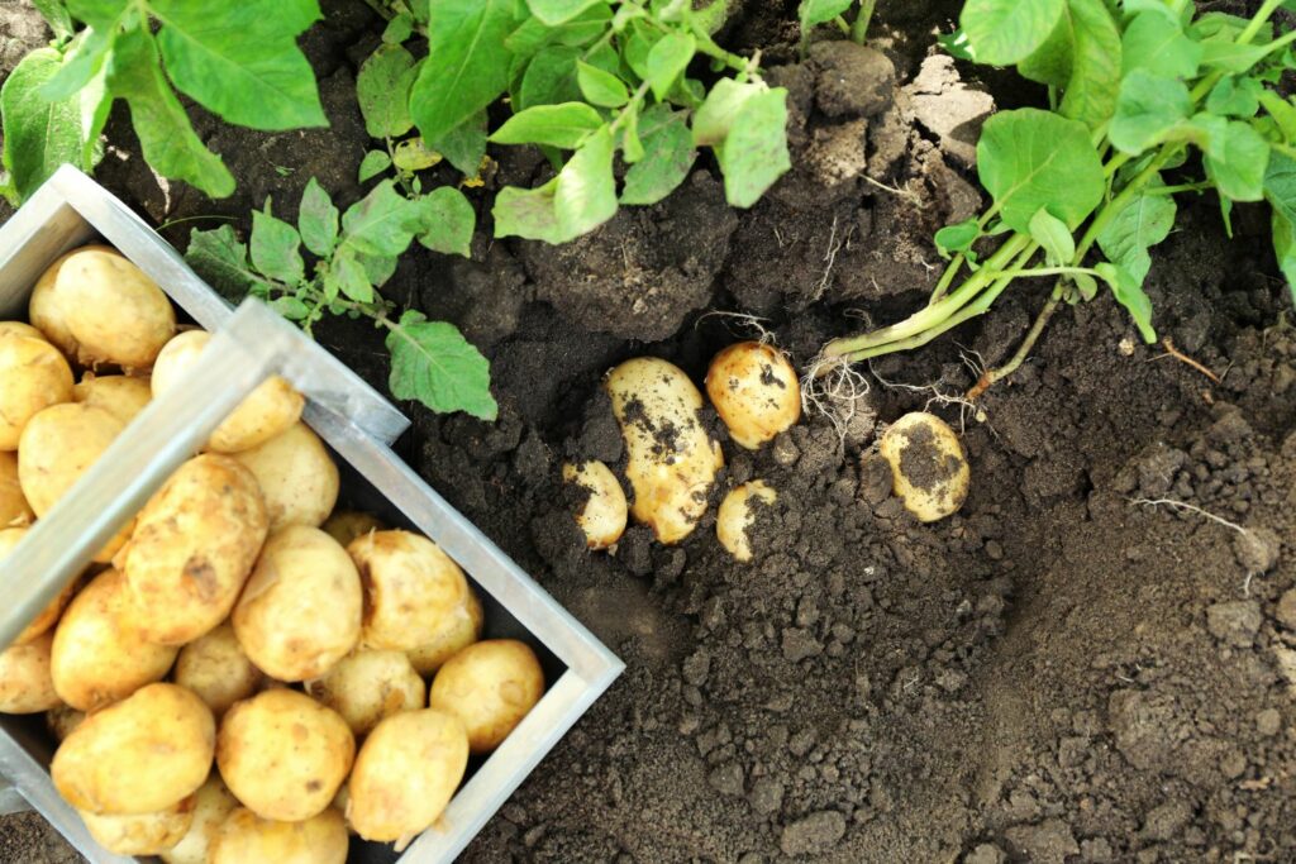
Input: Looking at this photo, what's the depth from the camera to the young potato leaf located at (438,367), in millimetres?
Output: Its depth is about 774 millimetres.
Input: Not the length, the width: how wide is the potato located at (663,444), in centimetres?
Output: Probably around 4.5 centimetres.
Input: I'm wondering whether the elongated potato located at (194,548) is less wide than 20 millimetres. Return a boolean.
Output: false
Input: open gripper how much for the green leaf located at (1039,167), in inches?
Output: Something like 2.3 inches.
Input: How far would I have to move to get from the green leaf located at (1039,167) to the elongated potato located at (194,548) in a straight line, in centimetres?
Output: I get 43.7 centimetres.
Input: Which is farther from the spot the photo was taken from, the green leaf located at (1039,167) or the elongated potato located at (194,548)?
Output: The green leaf.
